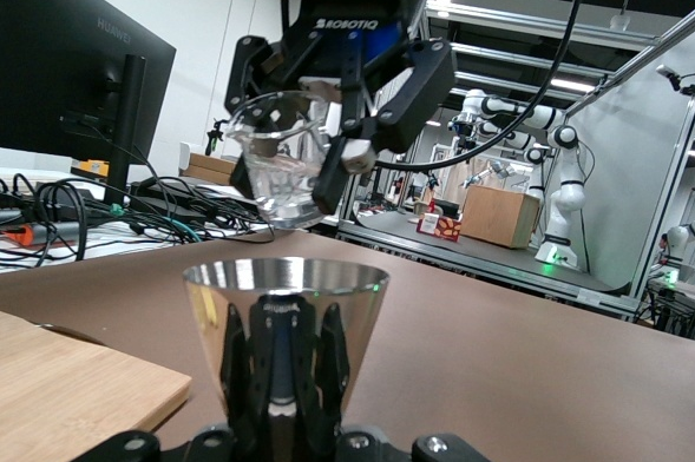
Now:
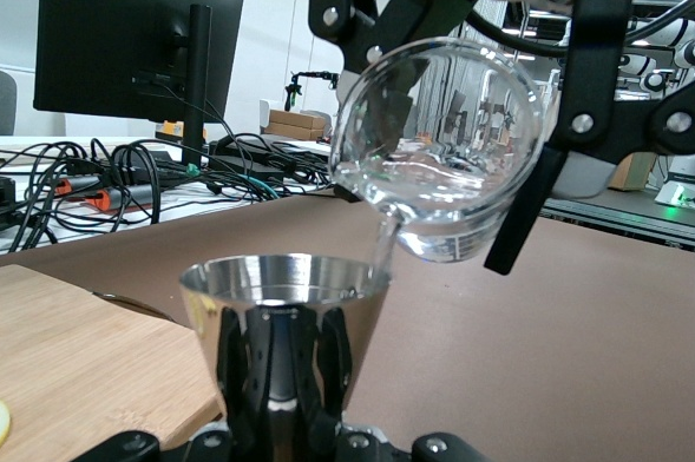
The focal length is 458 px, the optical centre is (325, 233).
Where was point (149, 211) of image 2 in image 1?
[74, 248]
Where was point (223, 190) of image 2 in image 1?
[146, 231]
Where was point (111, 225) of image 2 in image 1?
[35, 260]
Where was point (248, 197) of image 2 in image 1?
[171, 239]
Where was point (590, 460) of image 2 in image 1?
hidden
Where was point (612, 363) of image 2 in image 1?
[483, 387]
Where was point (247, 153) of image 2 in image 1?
[171, 197]
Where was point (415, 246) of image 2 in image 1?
hidden
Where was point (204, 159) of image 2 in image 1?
[126, 199]
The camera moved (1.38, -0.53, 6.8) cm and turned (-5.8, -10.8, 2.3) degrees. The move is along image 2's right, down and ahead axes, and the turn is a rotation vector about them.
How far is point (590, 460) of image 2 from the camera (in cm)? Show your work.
Same point in image 1: hidden, so can't triangulate
Depth by eye ≈ 27.8 cm
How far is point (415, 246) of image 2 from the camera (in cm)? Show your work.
Same point in image 1: hidden, so can't triangulate
Depth by eye ≈ 17.7 cm
